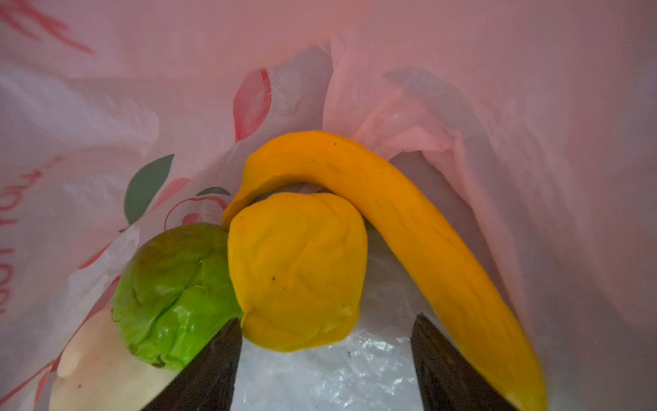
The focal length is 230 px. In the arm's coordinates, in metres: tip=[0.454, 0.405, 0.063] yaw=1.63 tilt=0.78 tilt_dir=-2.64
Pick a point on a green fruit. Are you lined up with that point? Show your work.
Green fruit: pixel (174, 295)
Going straight down, the gripper lands at: (322, 331)
Error right in the image ~ -0.069 m
Error up in the image ~ 0.012 m
Image right, in the arm's axes = (cos(yaw), sin(yaw)) = (cos(1.63), sin(1.63)) = (-0.059, 0.998)
Image up, in the arm's axes = (-sin(yaw), cos(yaw)) = (-0.998, -0.059)
Move = error right * image right + error up * image up = -0.069 * (-0.059, 0.998) + 0.012 * (-0.998, -0.059) = (-0.008, -0.070) m
Goal = tip + move = (0.454, 0.405) + (-0.008, -0.070) = (0.446, 0.335) m
Length of the move = sqrt((-0.008)**2 + (-0.070)**2) = 0.070 m
Lined up (within 0.02 m)? 0.070 >= 0.02, so no
